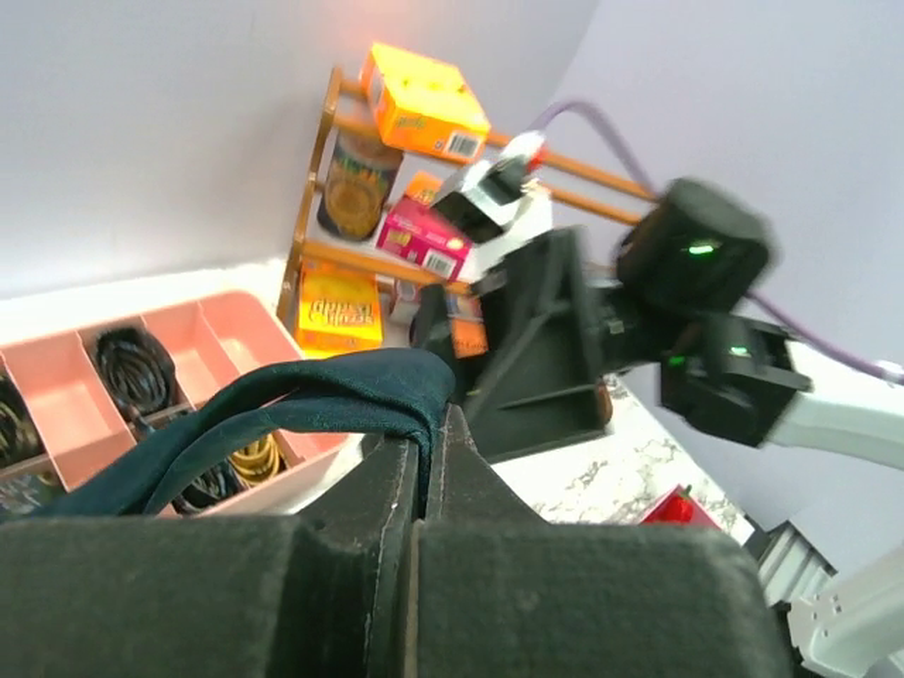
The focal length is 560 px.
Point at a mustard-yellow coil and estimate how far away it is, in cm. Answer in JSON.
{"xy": [259, 458], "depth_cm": 52.2}
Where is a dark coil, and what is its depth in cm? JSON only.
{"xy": [136, 372], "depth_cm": 55.1}
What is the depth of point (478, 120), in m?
0.567
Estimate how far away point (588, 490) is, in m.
0.747
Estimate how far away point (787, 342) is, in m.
0.360
